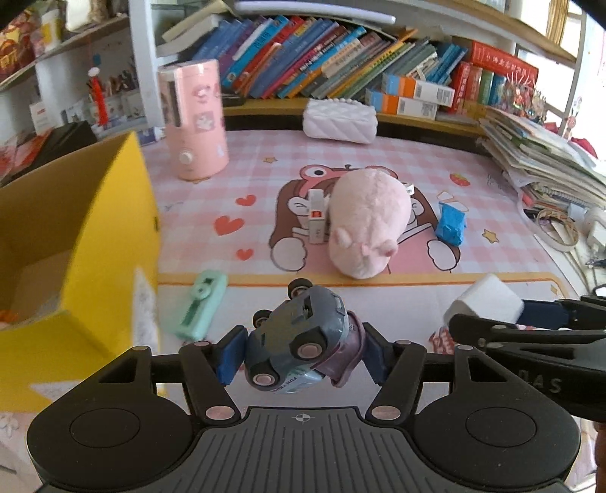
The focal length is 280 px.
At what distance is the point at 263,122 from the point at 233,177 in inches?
8.31

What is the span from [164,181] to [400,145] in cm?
40.1

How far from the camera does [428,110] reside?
1.558 ft

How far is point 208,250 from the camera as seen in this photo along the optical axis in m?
0.270

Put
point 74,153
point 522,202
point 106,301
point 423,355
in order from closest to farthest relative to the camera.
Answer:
1. point 423,355
2. point 106,301
3. point 74,153
4. point 522,202

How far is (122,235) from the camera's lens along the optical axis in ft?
0.560

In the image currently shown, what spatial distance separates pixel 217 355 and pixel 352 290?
16.1cm

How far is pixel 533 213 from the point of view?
13.19 inches

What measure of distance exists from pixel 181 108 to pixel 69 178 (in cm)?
15.6

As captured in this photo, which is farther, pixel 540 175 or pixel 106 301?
pixel 540 175

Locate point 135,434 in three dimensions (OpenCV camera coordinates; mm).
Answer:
(-38, 39, 46)

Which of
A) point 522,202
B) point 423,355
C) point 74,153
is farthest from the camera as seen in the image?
point 522,202

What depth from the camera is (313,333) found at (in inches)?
4.39

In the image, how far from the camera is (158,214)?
0.920ft

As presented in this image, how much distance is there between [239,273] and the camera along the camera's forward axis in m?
0.251

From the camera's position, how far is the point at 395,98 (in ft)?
1.520

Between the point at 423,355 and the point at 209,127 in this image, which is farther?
the point at 209,127

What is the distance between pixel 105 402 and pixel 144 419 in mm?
15

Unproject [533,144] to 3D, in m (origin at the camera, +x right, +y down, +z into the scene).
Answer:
(0.358, -0.183, 0.305)

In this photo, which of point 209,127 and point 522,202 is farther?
point 522,202

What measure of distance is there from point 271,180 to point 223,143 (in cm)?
9.0

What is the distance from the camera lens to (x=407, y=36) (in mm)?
399

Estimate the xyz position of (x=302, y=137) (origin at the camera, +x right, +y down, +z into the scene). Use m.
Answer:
(-0.005, -0.218, 0.465)
